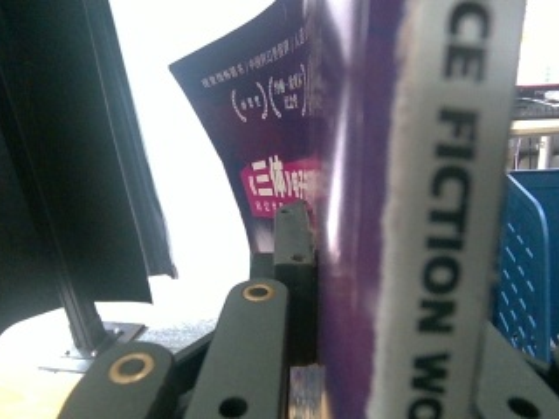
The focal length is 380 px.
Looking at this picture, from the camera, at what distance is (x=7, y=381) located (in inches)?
21.01

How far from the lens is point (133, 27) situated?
1.619 metres

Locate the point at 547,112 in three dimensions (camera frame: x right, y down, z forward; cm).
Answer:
(98.4, -35.6, 135.2)

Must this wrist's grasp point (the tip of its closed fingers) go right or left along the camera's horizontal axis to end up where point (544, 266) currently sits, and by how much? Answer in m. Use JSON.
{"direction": "right", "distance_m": 0.127}

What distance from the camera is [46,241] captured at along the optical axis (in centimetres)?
143.3

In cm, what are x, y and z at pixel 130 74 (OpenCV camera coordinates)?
(-66.3, -60.2, 170.1)

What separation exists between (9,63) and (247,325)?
5.028 feet

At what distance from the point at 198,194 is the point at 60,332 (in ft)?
2.722

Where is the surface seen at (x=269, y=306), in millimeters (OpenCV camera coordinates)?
(-2, 18, 71)

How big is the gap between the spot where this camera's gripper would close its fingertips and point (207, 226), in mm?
1855

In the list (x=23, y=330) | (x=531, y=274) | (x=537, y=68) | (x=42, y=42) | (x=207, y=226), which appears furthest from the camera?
(x=207, y=226)

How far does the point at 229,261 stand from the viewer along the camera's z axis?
1.982 meters

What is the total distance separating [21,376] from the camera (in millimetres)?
540

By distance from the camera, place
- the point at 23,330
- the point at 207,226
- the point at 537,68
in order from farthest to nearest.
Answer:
the point at 207,226 → the point at 23,330 → the point at 537,68

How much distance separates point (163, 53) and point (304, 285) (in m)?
1.783

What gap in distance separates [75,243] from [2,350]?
461 millimetres

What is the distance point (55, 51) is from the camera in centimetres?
127.1

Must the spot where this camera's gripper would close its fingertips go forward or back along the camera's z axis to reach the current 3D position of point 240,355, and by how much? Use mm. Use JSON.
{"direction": "back", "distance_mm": 56}

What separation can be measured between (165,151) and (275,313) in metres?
1.856

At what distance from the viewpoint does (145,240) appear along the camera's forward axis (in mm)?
1867

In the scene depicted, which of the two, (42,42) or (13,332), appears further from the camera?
(13,332)

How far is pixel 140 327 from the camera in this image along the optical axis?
1686mm

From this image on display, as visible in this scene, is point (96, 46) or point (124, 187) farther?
point (124, 187)

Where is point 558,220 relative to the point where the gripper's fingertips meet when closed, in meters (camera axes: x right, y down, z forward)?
(0.185, 0.002, 0.149)

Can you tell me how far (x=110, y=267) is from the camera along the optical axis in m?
1.540

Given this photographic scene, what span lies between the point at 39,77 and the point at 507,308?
4.954 ft

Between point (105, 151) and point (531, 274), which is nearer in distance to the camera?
point (531, 274)
